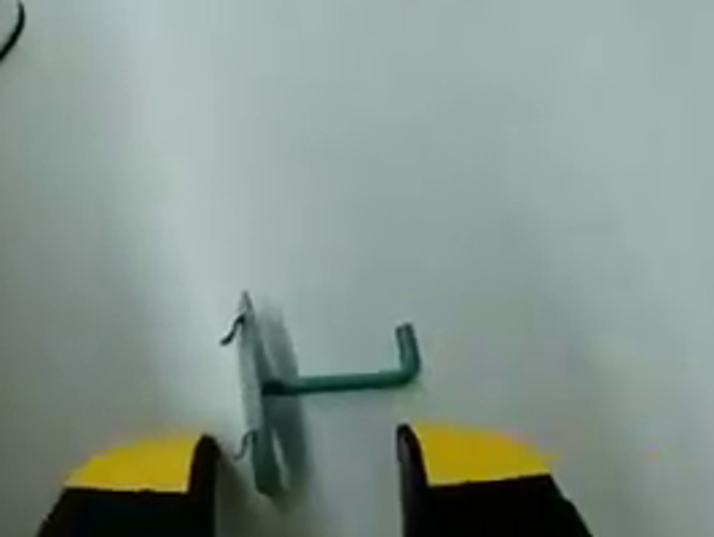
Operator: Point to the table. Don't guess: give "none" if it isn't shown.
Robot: x=505, y=52
